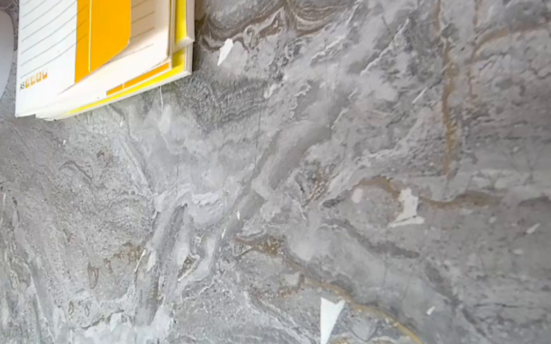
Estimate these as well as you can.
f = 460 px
does the spot at pixel (154, 44) sit further than 10 centimetres away from the lens
Yes.

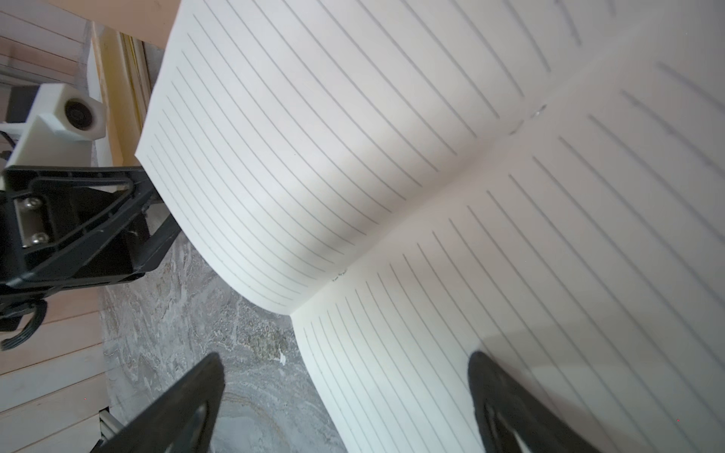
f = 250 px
does the spot at pixel (220, 344) sit further than 10 centimetres away from the lens
Yes.

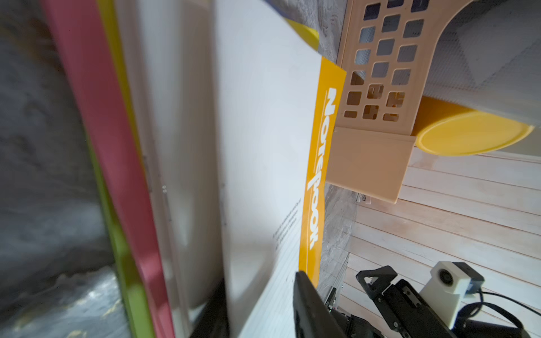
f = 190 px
does the spot at pixel (387, 231) sit further than 36 centimetres away from the lens
Yes.

